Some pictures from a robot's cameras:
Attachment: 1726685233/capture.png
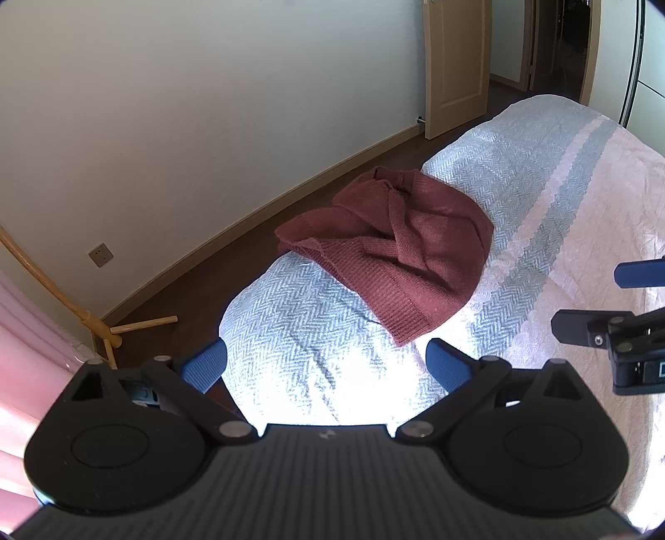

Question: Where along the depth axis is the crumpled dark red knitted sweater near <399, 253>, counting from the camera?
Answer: About 438 mm

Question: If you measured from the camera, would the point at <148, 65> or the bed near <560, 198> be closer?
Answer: The bed near <560, 198>

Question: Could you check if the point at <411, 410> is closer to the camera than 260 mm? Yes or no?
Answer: No

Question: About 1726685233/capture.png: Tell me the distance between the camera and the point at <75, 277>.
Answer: About 1079 mm

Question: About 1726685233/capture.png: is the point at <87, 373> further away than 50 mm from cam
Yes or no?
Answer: Yes

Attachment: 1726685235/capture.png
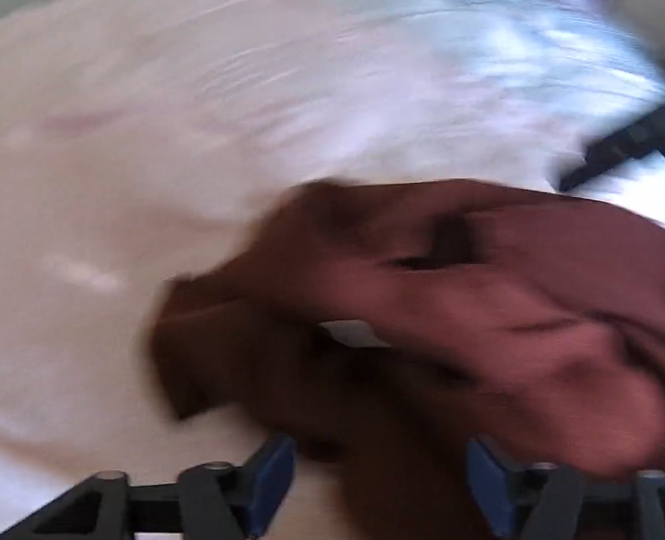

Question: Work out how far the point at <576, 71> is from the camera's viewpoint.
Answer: About 642 mm

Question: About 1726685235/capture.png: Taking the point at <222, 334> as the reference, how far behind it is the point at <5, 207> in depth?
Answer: About 173 mm

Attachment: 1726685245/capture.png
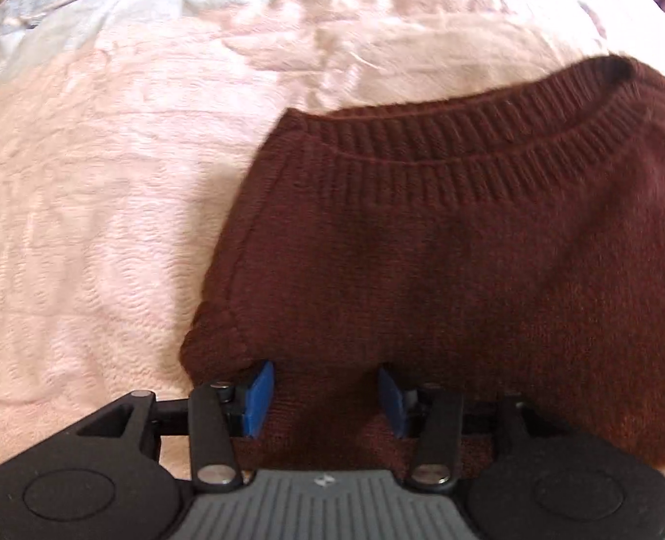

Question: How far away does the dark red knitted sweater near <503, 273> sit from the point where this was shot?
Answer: About 141 mm

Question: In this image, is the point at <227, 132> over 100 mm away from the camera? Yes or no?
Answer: Yes

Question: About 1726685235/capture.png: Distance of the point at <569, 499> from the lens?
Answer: About 76 mm

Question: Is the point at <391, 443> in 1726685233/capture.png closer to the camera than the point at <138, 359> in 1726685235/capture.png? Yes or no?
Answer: Yes

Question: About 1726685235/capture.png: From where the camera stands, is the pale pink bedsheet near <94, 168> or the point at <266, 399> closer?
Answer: The point at <266, 399>

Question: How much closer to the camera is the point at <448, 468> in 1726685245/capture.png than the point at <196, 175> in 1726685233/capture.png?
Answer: 1141 mm

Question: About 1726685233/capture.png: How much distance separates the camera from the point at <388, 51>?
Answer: About 1297 mm

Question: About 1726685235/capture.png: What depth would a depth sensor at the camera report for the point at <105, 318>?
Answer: About 348 mm

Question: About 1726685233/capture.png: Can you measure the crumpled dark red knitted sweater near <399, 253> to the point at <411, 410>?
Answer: About 244 mm

